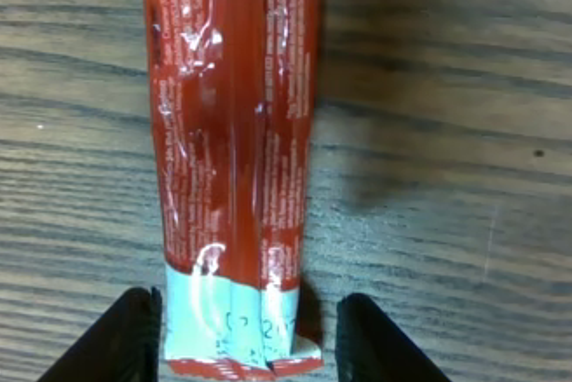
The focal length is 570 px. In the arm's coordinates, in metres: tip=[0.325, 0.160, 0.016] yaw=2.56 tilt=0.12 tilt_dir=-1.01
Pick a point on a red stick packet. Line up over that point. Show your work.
Red stick packet: at (232, 30)
Where the gripper would land: (257, 286)
Gap right in the picture ≈ -0.005 m
Gap up in the picture ≈ 0.047 m
Picture right, in the arm's axes = (cos(yaw), sin(yaw)) = (cos(2.56), sin(2.56)) = (-0.836, 0.549)
Picture up, in the arm's axes = (-sin(yaw), cos(yaw)) = (-0.549, -0.836)
Move = gap right × picture right + gap up × picture up = -0.005 × (-0.836, 0.549) + 0.047 × (-0.549, -0.836) = (-0.022, -0.042) m
Goal = tip + move = (0.325, 0.160) + (-0.022, -0.042) = (0.303, 0.118) m
Distance to move = √((-0.022)² + (-0.042)²) = 0.047 m
Lined up to begin with (within 0.02 m)? 0.047 ≥ 0.02, so no
